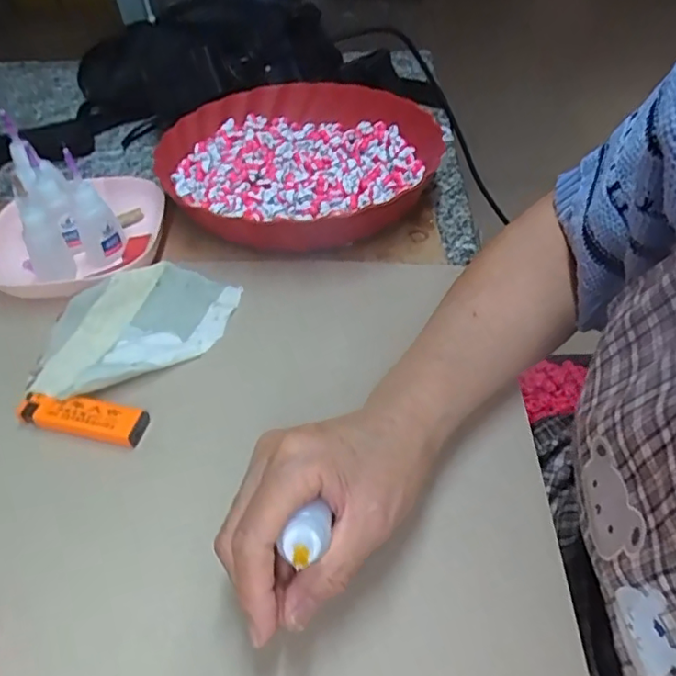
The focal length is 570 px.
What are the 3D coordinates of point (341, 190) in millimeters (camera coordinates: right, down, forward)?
(3, -128, 491)

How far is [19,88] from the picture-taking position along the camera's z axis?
73.2 centimetres

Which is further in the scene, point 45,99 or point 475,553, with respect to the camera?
point 45,99

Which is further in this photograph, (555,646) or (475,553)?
(475,553)

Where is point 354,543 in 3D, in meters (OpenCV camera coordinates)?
(0.007, 0.091, 0.250)

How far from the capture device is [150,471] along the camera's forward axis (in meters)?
0.333

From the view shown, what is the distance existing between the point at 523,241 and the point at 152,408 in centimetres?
27.1

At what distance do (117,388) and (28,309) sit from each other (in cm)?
12.2

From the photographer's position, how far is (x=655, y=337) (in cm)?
24.8

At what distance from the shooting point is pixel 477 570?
0.293 m

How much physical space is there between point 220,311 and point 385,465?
197 mm

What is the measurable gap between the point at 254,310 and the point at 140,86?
34.6 cm

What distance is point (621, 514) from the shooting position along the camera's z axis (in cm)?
23.3

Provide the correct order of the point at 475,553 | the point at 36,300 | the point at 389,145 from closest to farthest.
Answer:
1. the point at 475,553
2. the point at 36,300
3. the point at 389,145

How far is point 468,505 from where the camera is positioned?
314mm

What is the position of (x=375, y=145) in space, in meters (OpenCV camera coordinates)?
(0.036, -0.188, 0.551)

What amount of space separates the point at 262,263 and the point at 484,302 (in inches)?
7.29

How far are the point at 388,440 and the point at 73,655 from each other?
0.183 meters

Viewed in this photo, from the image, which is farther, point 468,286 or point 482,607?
point 468,286

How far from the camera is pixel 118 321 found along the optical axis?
1.346 ft

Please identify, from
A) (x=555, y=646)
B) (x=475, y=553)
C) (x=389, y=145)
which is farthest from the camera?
(x=389, y=145)

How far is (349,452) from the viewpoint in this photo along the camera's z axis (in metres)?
0.261

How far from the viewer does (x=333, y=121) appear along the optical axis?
588 mm
